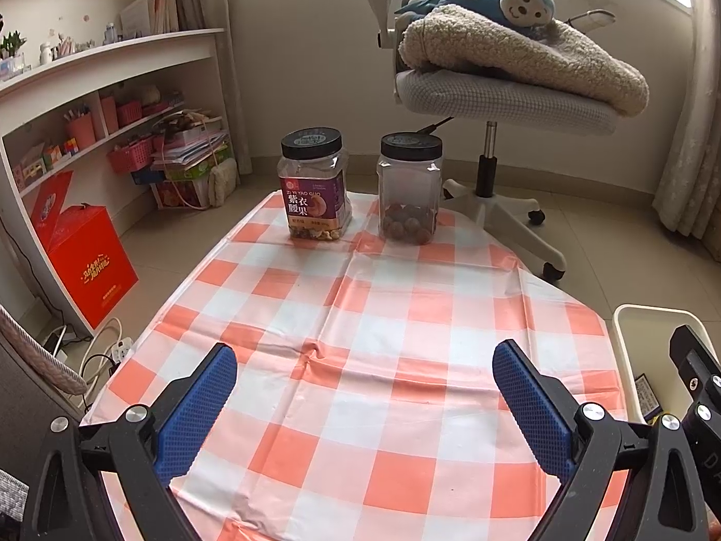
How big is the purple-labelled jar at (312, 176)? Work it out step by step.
Actual size ≈ 18.3 cm
Endpoints: (309, 127), (318, 239)
Size in pixels = √((318 - 309)² + (239 - 127)²) = 112 px
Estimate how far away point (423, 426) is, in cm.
27.2
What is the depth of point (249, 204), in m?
1.240
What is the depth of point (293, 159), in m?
0.443
